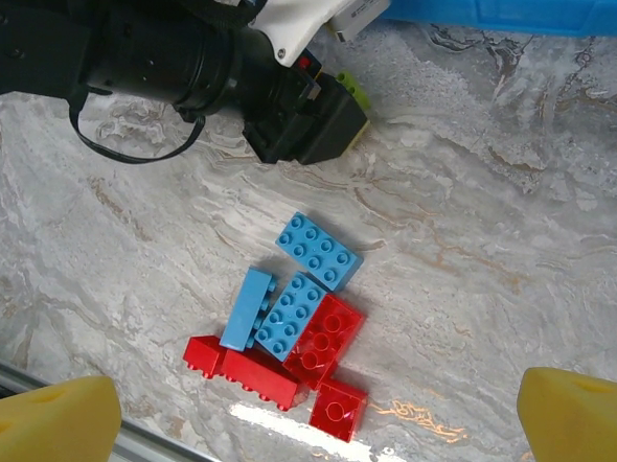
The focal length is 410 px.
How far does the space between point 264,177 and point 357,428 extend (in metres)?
0.218

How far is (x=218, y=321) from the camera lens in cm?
35.7

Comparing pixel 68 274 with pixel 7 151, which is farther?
pixel 7 151

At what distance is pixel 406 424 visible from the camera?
283 mm

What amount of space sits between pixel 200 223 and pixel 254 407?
17.1cm

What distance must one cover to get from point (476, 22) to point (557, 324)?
0.216 metres

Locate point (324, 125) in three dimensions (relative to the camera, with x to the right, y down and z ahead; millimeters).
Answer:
(11, -70, 273)

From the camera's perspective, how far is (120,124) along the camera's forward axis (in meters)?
0.453

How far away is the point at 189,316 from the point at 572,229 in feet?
1.020

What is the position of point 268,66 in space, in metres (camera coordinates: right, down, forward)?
(-0.024, -0.099, 0.245)

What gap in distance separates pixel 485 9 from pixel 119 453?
1.556 ft

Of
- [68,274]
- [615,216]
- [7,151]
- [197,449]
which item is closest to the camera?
[615,216]

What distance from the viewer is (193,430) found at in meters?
0.347

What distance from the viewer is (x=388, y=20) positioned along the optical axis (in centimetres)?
34.9

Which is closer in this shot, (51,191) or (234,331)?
(234,331)

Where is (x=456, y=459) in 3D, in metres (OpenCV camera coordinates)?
(0.099, 0.153, 0.266)

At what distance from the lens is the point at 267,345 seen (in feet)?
1.030

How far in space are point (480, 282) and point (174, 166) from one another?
0.992 ft

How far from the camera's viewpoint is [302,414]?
313 millimetres

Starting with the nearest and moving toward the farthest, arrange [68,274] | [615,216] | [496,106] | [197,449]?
[615,216] → [496,106] → [197,449] → [68,274]

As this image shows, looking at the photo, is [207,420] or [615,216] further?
[207,420]

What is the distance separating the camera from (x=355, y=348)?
12.08 inches

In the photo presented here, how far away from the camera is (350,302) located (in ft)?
1.033
